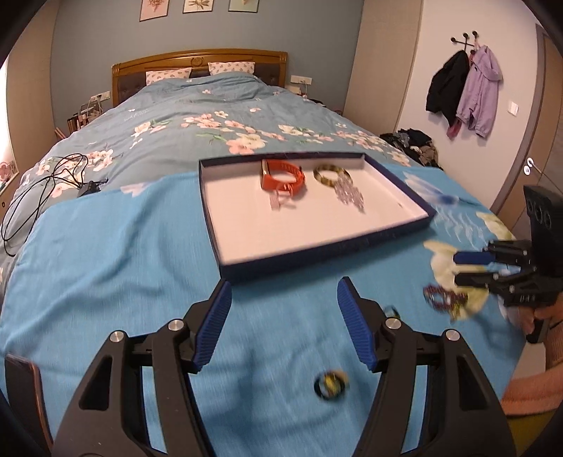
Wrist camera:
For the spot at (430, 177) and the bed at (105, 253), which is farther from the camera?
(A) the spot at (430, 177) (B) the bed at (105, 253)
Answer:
A
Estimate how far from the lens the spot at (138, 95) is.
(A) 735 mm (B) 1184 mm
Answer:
B
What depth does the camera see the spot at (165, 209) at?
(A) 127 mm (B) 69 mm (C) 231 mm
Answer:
C
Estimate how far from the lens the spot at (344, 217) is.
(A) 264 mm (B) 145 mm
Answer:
A
